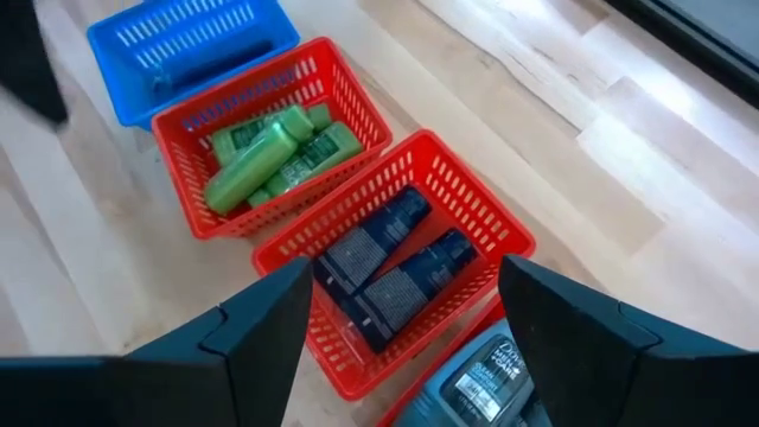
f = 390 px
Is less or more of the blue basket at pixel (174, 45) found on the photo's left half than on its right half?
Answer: more
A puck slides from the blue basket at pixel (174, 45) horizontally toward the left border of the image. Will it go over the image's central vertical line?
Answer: no
